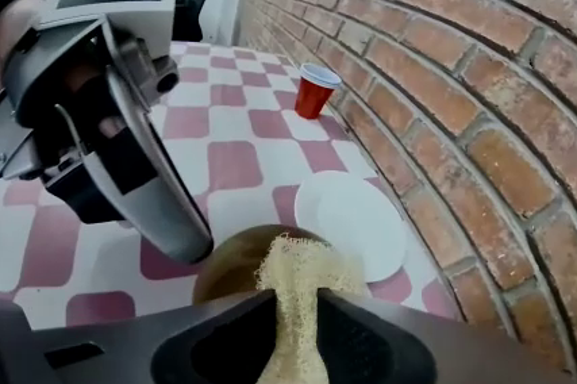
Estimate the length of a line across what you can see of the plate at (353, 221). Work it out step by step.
Actual size ≈ 16.3 cm
Opposite edges: (305, 180), (404, 261)
Size in the image = sqrt((404 - 305)^2 + (261 - 180)^2) = 128 px
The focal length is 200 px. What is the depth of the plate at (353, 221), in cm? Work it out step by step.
Distance from the camera = focal length * actual size / size in the image = 200 * 16.3 / 128 = 25.5 cm
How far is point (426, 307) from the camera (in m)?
0.207
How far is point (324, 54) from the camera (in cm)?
46.8
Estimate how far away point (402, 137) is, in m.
0.295
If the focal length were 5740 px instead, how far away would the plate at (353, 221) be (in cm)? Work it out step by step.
Distance from the camera = focal length * actual size / size in the image = 5740 * 16.3 / 128 = 731.0 cm
